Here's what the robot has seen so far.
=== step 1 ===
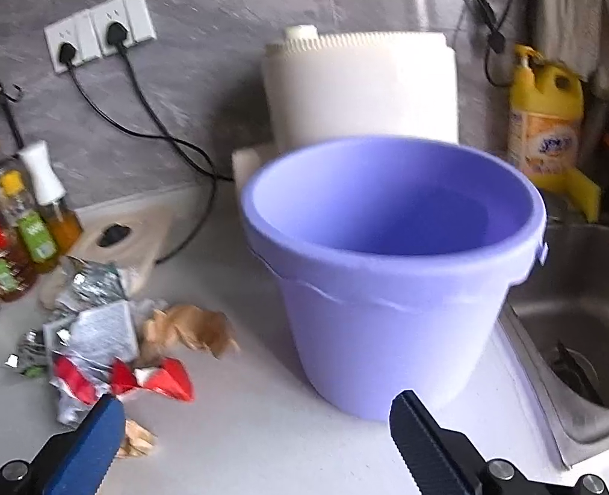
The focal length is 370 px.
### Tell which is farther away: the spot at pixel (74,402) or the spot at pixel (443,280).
spot at pixel (74,402)

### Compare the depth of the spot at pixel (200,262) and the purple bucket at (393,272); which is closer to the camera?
purple bucket at (393,272)

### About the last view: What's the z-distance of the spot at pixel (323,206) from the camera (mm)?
315

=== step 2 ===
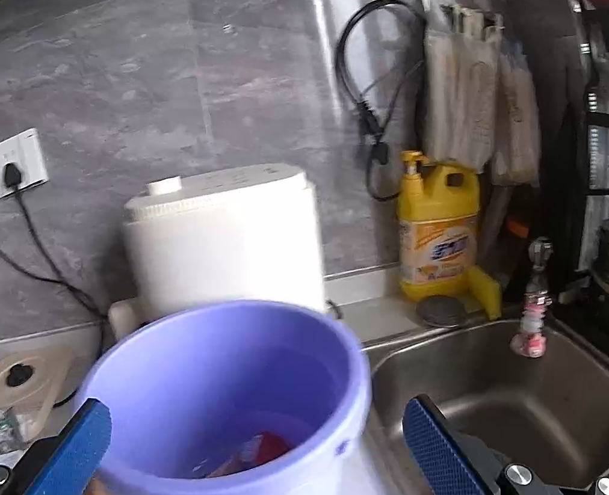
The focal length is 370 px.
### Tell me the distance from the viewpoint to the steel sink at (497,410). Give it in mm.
527

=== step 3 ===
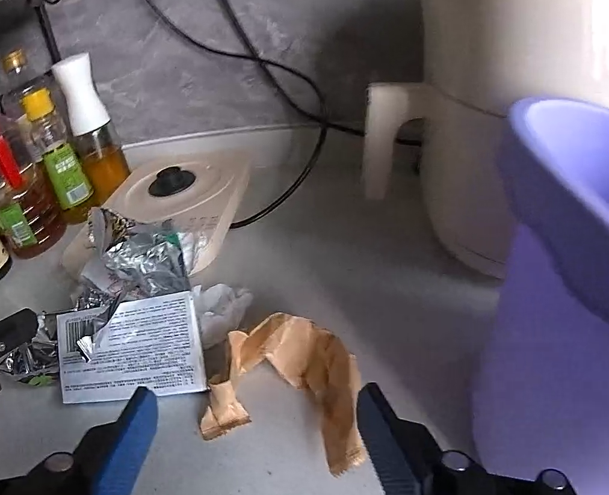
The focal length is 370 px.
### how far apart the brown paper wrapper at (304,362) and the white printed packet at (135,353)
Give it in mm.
106

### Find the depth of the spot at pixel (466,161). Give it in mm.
244

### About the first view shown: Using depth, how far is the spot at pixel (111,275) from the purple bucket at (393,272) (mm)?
307

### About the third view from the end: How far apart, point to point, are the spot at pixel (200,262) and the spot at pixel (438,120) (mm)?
339

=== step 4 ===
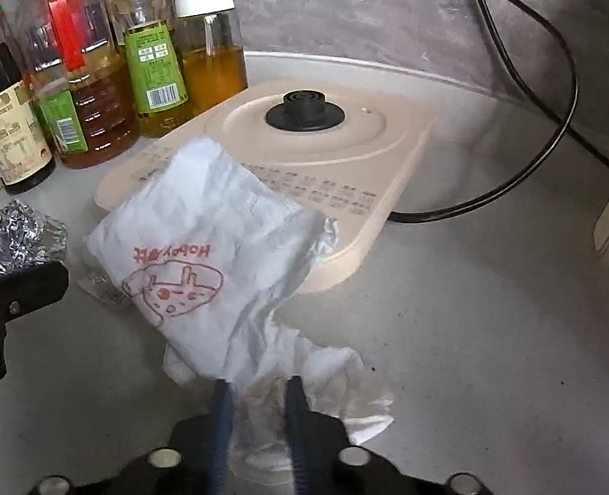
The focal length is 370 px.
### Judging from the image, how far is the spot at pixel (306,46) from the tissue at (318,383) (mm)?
309

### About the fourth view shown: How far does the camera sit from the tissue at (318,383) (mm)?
125

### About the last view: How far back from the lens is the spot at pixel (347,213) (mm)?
172

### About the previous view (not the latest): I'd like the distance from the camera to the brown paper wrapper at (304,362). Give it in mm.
220

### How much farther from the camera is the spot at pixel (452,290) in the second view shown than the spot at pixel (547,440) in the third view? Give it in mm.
484

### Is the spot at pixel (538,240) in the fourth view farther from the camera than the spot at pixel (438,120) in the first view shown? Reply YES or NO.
NO

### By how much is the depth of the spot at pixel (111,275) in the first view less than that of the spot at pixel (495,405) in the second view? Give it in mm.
188

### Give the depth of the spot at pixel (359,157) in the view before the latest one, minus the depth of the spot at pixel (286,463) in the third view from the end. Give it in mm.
294

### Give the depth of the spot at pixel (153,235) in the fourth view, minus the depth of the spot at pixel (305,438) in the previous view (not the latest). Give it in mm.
-54

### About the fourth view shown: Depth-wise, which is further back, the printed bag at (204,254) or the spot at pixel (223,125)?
spot at pixel (223,125)

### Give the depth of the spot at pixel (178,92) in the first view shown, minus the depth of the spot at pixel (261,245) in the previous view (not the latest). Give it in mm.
168

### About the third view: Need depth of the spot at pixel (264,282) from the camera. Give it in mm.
300

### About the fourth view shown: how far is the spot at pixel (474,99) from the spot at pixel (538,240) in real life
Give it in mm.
132

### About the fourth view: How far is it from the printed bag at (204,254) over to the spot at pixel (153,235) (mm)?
23

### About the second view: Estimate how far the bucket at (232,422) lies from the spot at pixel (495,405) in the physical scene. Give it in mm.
465

